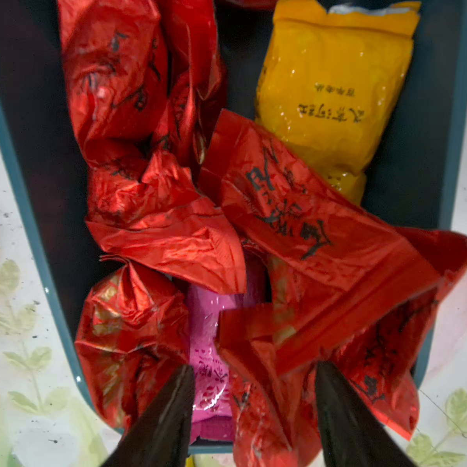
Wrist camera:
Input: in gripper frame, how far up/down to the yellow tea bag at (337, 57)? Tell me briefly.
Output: It's 3.9 inches up in the gripper's frame.
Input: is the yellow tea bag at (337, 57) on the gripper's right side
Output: Yes.
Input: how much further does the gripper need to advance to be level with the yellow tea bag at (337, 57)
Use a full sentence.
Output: The gripper's remaining advance to be level with the yellow tea bag at (337, 57) is 2.2 inches.
